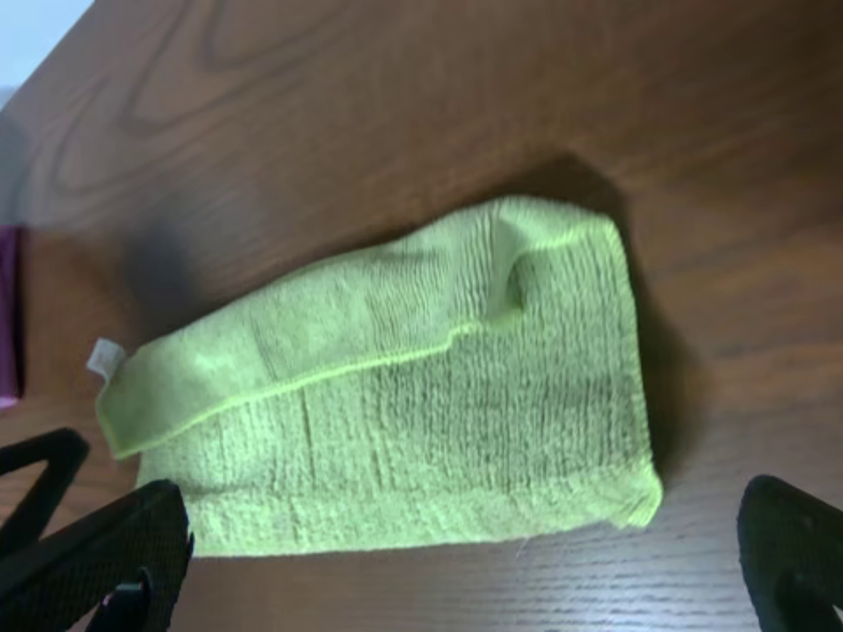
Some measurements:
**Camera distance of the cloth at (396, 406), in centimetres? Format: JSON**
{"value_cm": 21.1}

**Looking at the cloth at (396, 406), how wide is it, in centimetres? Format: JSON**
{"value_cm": 11.5}

